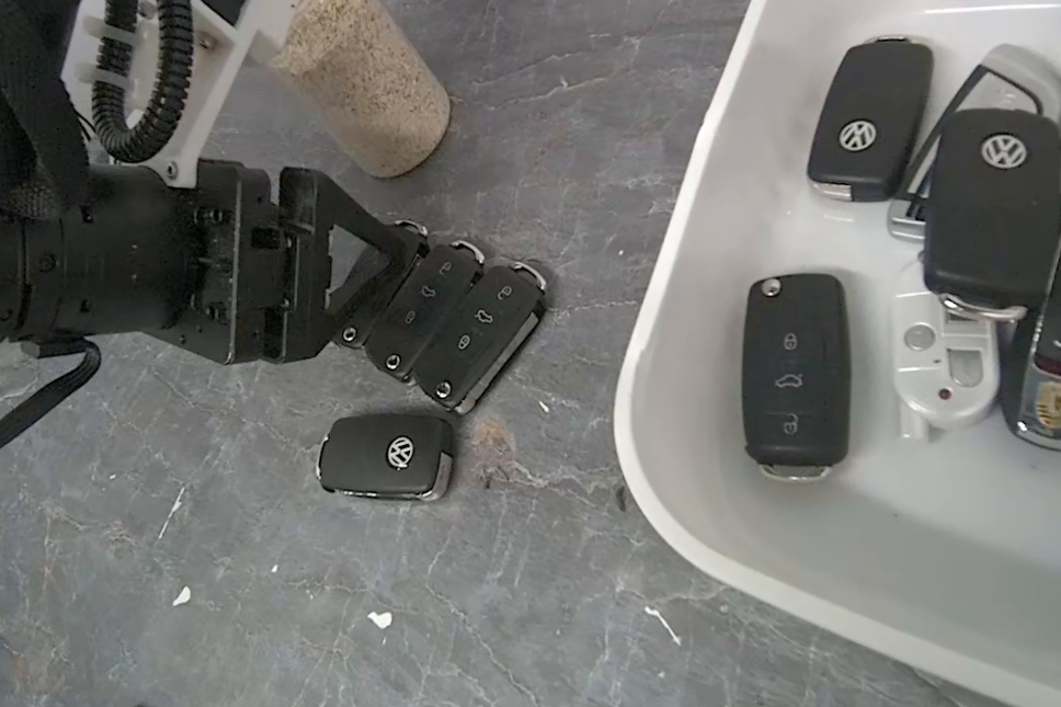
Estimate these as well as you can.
real length of the black flip key at (x=798, y=365) (centimetres) = 6.6
estimated 3D distance, the silver logo at (x=1003, y=151) to the black flip key at (x=798, y=365) (centimetres) = 8.7
